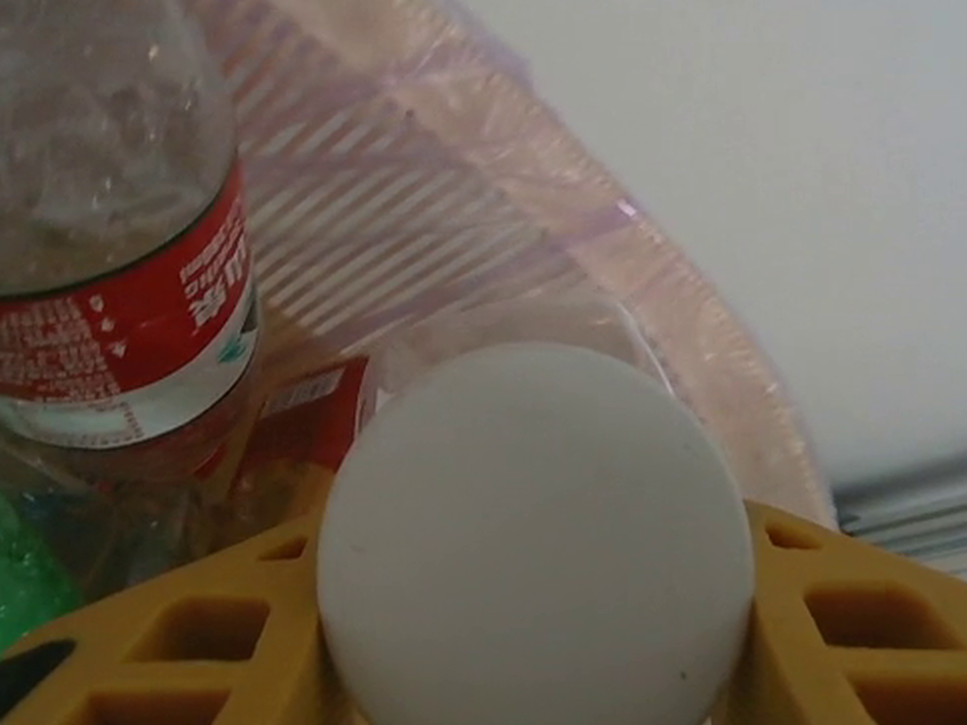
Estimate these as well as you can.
**Question:** how far is the red label at (104, 336) in front of gripper along the direction its pointing
Round it.
**Answer:** That'd be 0.04 m.

**Question:** How far do the fingertips need to slide left or right to match up with the red label at (104, 336)? Round it.
**Answer:** I'd say 0.07 m to the left.

**Question:** Describe the move, relative to the hand, that would put the fingertips at the white round cap at (534, 536). Round it.
**Answer:** The move is 0.00 m to the right, 0.02 m up and 0.02 m back.

